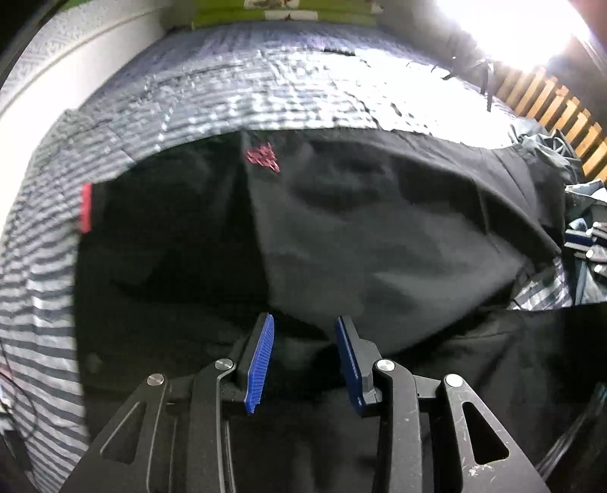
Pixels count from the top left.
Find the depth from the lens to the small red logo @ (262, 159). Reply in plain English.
The camera's distance to the small red logo @ (262, 159) comes out to 18 cm.

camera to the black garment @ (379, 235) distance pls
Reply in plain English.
The range from the camera to the black garment @ (379, 235) is 16 cm.

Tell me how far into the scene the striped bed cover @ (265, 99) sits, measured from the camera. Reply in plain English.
The depth at the striped bed cover @ (265, 99) is 25 cm.

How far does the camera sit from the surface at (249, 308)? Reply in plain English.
The camera is separated from the surface at (249, 308) by 14 cm.

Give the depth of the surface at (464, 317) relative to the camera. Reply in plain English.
The surface at (464, 317) is at a depth of 13 cm.

